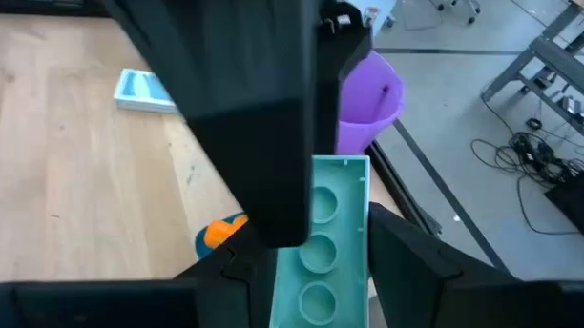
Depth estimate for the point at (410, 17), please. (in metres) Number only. 3.218
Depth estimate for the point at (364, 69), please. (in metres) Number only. 0.469
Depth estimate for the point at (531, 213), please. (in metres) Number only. 1.931
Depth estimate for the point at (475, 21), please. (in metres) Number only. 3.672
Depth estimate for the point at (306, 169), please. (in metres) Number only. 0.072
